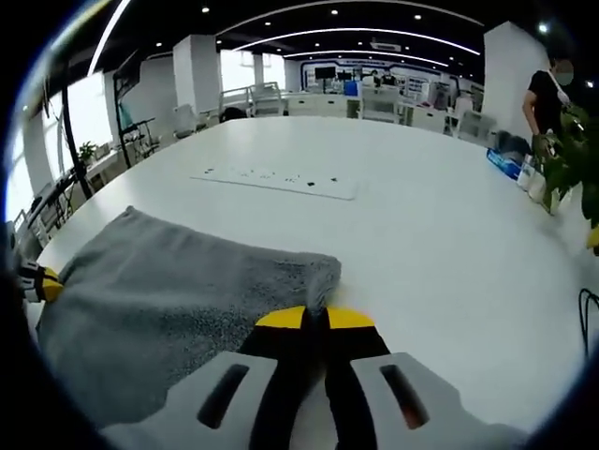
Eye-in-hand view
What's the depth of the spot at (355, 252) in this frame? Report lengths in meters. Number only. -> 0.163
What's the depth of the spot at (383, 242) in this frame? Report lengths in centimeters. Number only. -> 17.0
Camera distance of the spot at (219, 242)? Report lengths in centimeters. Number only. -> 16.3
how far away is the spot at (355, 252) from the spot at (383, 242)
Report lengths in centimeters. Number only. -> 3.0
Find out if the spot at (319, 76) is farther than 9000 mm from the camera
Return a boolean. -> False
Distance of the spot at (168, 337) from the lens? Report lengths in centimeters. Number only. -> 8.8
